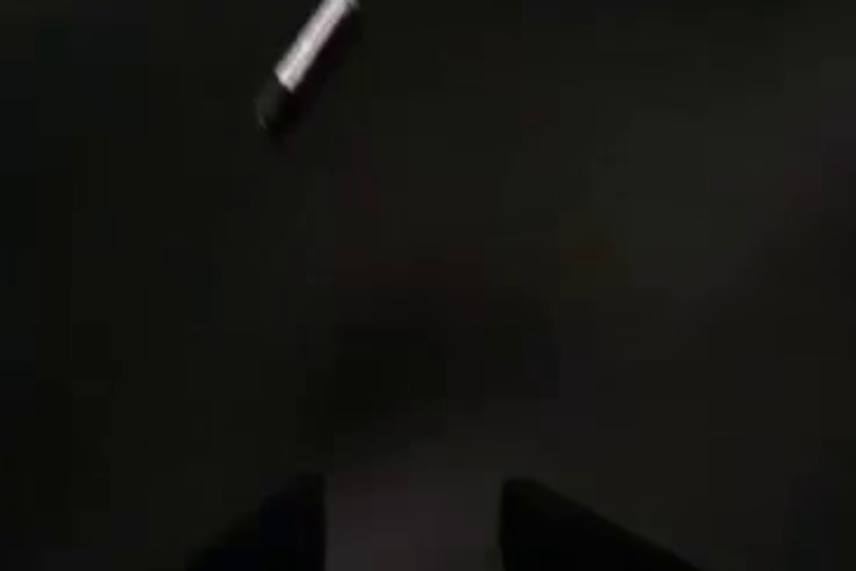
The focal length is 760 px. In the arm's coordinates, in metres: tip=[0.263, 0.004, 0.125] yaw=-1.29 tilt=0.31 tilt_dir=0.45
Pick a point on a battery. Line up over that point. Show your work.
Battery: pixel (330, 17)
Going straight down, the gripper lands at: (396, 420)
Offset right in the image ≈ -0.019 m
Offset up in the image ≈ 0.120 m
Image right, in the arm's axes = (cos(yaw), sin(yaw)) = (cos(-1.29), sin(-1.29)) = (0.277, -0.961)
Image up, in the arm's axes = (-sin(yaw), cos(yaw)) = (0.961, 0.277)
Move = offset right × image right + offset up × image up = -0.019 × (0.277, -0.961) + 0.120 × (0.961, 0.277) = (0.110, 0.051) m
Target = tip + move = (0.263, 0.004) + (0.110, 0.051) = (0.373, 0.055) m
Distance to move = √(0.110² + 0.051²) = 0.121 m
Lined up before moving (within 0.02 m)? 0.121 ≥ 0.02, so no
